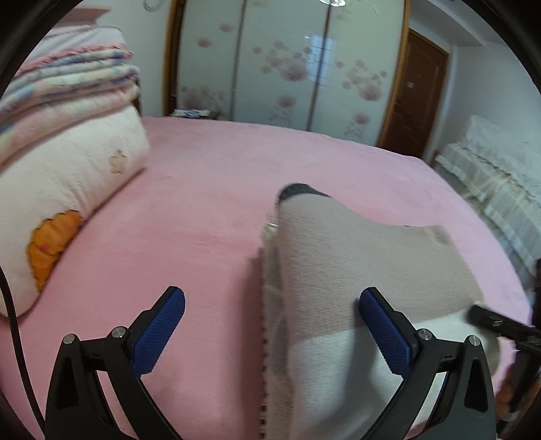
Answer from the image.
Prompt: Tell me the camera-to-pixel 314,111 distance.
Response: approx. 1.640 m

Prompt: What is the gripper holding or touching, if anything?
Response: A grey and white cloth

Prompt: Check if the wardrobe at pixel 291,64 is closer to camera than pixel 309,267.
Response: no

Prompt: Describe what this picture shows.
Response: A gripper with blue-padded fingers is at a grey and white cloth over a pink surface, with a stack of folded fabrics on the left and frosted panels with a floral pattern in the background.

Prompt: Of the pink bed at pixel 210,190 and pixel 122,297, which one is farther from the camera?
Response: the pink bed at pixel 210,190

